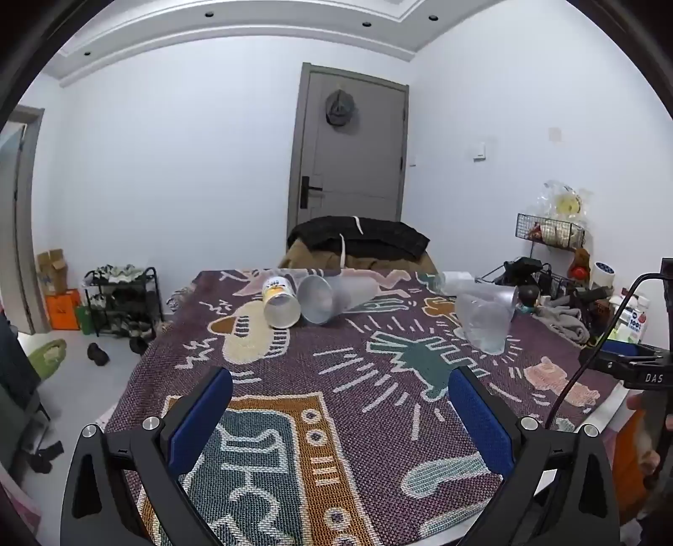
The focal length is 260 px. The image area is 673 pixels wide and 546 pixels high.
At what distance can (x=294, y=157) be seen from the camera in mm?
1627

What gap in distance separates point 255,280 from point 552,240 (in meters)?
0.963

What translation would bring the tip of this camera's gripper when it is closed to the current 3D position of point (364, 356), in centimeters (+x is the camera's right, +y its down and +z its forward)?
(3.8, 6.0, 24.2)

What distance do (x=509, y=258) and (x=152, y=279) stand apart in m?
2.223

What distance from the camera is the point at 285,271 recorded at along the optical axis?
0.631 meters

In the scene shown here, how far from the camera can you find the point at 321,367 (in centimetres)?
33.8

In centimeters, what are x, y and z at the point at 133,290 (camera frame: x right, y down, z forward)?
(-146.2, -1.1, 141.8)

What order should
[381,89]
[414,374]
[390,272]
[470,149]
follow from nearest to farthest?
[414,374]
[390,272]
[470,149]
[381,89]

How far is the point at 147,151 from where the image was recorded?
4.224 feet

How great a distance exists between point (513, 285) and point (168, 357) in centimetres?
86.3

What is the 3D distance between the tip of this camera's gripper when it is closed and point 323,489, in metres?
0.133

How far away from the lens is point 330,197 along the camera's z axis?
1799mm

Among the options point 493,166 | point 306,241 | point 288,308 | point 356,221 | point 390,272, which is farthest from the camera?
point 493,166

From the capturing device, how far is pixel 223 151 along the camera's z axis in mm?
1485

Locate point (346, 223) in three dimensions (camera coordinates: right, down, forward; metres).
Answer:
(0.026, -0.249, 0.916)

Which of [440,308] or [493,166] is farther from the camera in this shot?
[493,166]

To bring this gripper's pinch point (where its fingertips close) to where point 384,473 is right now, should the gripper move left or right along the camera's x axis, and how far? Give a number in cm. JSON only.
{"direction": "right", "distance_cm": 4.0}

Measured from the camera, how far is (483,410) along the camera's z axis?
2.97 inches

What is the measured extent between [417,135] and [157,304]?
92.72 inches

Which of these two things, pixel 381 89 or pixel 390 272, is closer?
pixel 390 272

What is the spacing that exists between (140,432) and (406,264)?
0.877 m

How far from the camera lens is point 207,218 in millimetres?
1615

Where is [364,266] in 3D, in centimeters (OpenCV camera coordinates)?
(8.8, -8.9, 90.9)

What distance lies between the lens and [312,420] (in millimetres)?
243

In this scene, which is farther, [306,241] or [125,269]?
[125,269]

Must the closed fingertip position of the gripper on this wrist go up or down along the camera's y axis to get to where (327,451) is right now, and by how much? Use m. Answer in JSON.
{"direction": "down", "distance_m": 0.113}

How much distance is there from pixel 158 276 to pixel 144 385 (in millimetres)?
1825
